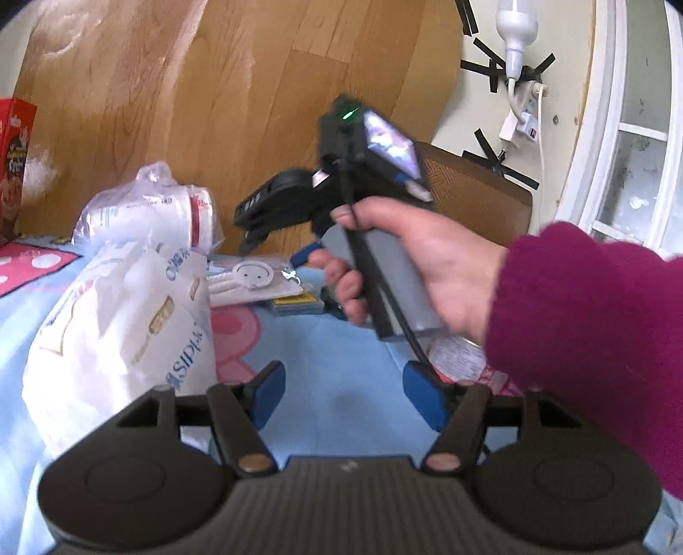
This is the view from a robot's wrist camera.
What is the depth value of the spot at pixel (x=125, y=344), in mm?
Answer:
~98 mm
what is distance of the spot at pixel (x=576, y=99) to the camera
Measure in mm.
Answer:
~526 mm
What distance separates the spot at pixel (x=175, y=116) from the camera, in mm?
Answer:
~355 mm
